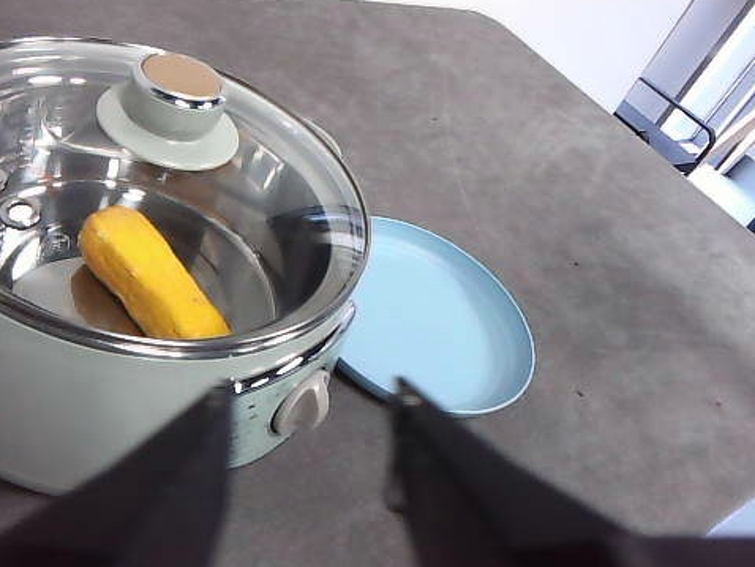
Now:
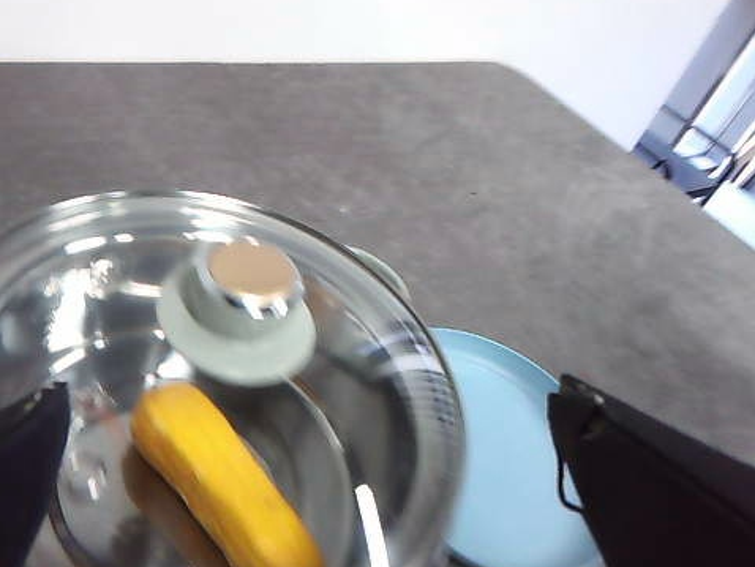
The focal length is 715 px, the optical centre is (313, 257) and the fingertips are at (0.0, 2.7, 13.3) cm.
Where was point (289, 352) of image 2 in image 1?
[215, 152]
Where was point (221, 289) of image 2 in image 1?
[153, 85]
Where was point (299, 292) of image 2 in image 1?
[224, 100]
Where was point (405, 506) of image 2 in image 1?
[309, 295]
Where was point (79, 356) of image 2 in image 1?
[39, 191]
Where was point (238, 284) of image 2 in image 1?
[168, 83]
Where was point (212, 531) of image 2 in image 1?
[145, 326]
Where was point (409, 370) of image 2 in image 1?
[330, 204]
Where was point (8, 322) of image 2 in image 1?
out of view
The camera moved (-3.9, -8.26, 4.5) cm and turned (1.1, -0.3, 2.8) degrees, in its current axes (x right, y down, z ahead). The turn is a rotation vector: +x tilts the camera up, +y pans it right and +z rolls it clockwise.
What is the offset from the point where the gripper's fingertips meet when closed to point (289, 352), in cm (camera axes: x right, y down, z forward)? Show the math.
Match in image 1: (215, 152)
Lens distortion: small
Without the rotation = (215, 152) rotated by (-1.1, 0.3, -2.8) degrees = (214, 171)
Parallax in y = 171 - 352 = -181 px
Pixels from centre = 171 - 257 = -86 px
Depth = (focal length × move down - pixels from centre × move ahead) / parallax = (715 × (-8.26) - (-86) × 4.5) / (-181) = (-5905.9 - (-387)) / (-181) = -5518.9 / (-181) = 30.5 cm
Right of the camera = (x - centre x) × depth / focal length = (289 - 313) × 30.5 / 715 = -1.0 cm
Down from the camera = (y - centre y) × depth / focal length = (352 - 257) × 30.5 / 715 = 4.1 cm
Offset = (right, down, depth) - fingertips = (-1.0, 4.1, 30.5) - (0.0, 2.7, 13.3) = (-1.0, 1.4, 17.2) cm
Between the fingers? no
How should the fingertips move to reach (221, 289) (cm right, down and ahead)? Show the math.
Match in image 1: (153, 85)
Lens distortion: small
Without the rotation = (153, 85) rotated by (-1.1, 0.3, -2.8) degrees = (150, 108)
Parallax in y = 108 - 289 = -181 px
Pixels from centre = 108 - 257 = -149 px
Depth = (focal length × move down - pixels from centre × move ahead) / parallax = (715 × (-8.26) - (-149) × 4.5) / (-181) = (-5905.9 - (-670.5)) / (-181) = -5235.4 / (-181) = 28.9 cm
Right of the camera = (x - centre x) × depth / focal length = (221 - 313) × 28.9 / 715 = -3.7 cm
Down from the camera = (y - centre y) × depth / focal length = (289 - 257) × 28.9 / 715 = 1.3 cm
Offset = (right, down, depth) - fingertips = (-3.7, 1.3, 28.9) - (0.0, 2.7, 13.3) = (-3.7, -1.4, 15.6) cm
Between the fingers? no
